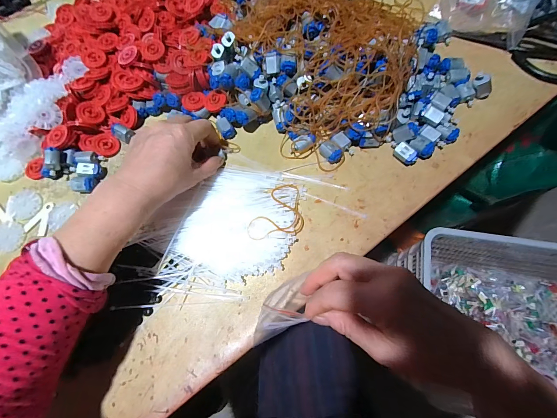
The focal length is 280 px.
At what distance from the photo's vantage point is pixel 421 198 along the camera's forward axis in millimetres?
338

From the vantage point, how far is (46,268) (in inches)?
8.55

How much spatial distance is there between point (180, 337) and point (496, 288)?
947 mm

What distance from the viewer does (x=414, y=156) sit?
1.119ft

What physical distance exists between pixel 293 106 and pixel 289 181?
9.4 cm

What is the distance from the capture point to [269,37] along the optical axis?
0.369 m

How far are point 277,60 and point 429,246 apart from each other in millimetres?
596

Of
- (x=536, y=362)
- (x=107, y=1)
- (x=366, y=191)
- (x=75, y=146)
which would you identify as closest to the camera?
(x=366, y=191)

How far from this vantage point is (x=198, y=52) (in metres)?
0.385

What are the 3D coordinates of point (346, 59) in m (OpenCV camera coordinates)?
(0.080, -0.175, 0.337)

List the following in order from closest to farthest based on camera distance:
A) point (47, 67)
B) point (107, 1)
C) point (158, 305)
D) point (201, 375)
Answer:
point (201, 375)
point (158, 305)
point (47, 67)
point (107, 1)

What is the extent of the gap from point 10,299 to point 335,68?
380 mm

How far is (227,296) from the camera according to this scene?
316 mm

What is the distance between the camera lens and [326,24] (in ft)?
1.197

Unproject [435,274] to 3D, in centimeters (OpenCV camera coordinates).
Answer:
(53.8, 22.7, 95.8)

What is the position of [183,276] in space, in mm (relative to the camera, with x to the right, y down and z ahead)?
(-108, 78, 319)

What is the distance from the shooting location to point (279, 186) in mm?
354

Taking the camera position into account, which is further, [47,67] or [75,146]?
[47,67]

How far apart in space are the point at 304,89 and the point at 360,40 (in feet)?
0.269

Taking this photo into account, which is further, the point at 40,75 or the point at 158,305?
the point at 40,75

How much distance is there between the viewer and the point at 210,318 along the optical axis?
0.309 m

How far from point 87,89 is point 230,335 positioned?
38.6 centimetres

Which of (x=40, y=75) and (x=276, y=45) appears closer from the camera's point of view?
(x=276, y=45)
